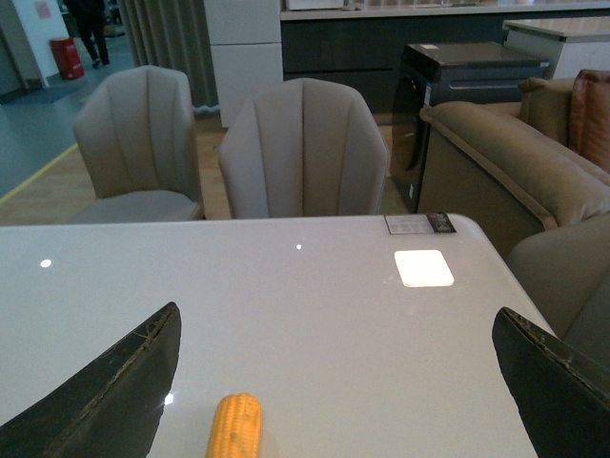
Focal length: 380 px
Locate the corn with one point.
(x=235, y=426)
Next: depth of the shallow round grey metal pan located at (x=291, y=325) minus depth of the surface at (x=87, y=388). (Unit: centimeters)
I can't spot any shallow round grey metal pan.
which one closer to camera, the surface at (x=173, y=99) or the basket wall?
I can't tell, because I don't see any basket wall.
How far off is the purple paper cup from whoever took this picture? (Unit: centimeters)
The camera can't see the purple paper cup from here.
